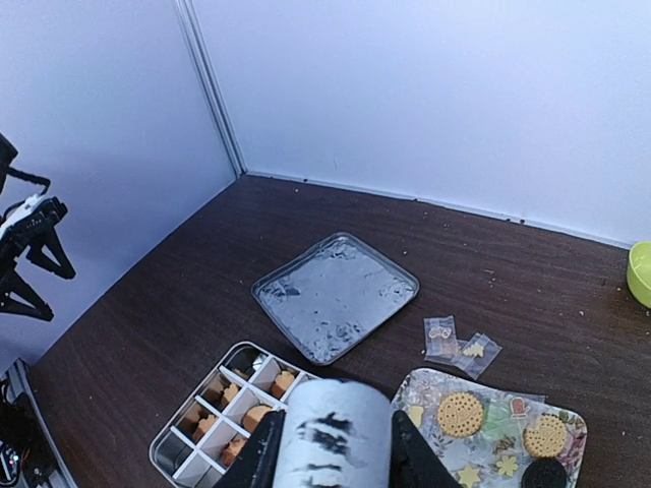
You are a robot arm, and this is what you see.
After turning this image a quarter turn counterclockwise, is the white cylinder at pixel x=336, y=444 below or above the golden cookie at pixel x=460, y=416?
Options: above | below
below

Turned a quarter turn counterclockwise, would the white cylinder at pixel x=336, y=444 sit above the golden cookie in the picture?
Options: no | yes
no

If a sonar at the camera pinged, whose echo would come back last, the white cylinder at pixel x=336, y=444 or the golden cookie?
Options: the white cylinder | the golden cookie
the golden cookie

